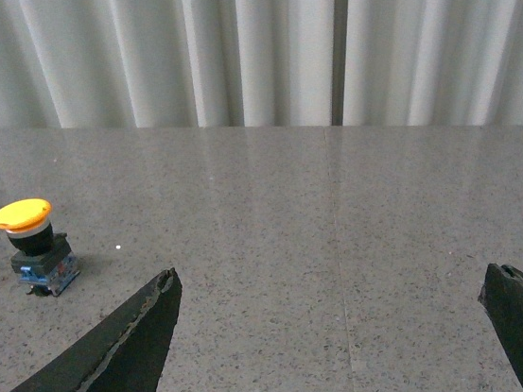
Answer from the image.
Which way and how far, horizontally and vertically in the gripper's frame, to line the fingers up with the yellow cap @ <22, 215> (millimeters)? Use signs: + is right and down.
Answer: [-215, 88]
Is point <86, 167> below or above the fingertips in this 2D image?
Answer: above
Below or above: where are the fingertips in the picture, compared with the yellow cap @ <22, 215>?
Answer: below
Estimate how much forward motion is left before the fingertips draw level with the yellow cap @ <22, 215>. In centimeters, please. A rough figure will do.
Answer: 16
